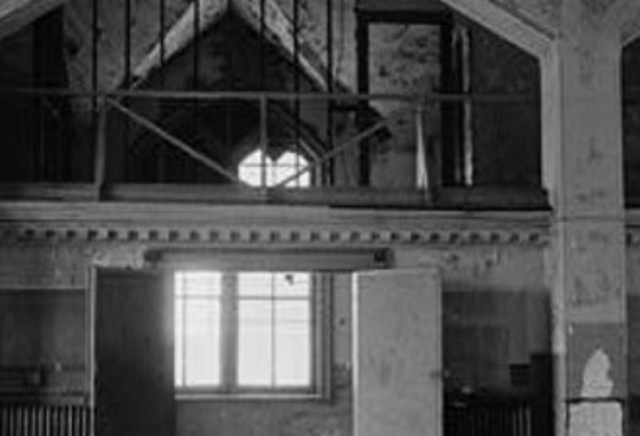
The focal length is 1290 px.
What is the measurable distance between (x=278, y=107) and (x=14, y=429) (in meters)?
7.69

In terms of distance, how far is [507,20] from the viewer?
9020 mm

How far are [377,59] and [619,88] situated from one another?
3737 millimetres

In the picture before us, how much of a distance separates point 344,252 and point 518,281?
1250mm

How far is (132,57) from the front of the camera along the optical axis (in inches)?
545

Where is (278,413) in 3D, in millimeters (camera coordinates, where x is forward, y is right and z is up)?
(14847, -481, -2263)

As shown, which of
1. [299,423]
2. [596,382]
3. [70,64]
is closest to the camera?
[596,382]

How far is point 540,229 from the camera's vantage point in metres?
9.01

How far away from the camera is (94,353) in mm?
8654

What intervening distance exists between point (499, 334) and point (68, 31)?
5302 millimetres

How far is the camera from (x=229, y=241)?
8.98m

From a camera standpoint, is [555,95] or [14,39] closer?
[555,95]

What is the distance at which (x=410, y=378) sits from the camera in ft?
29.0

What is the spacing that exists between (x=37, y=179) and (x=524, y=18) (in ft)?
15.5

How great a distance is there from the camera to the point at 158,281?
8931mm

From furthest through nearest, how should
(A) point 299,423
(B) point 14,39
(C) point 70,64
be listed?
(A) point 299,423 > (C) point 70,64 > (B) point 14,39

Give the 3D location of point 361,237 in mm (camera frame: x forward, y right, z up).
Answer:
(9038, 292, -137)

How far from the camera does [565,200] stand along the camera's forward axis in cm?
879

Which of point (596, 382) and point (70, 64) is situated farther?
point (70, 64)

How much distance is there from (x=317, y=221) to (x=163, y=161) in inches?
256

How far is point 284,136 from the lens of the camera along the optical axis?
15.8 metres

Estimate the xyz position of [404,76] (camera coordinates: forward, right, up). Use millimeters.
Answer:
(12341, 805, 1348)
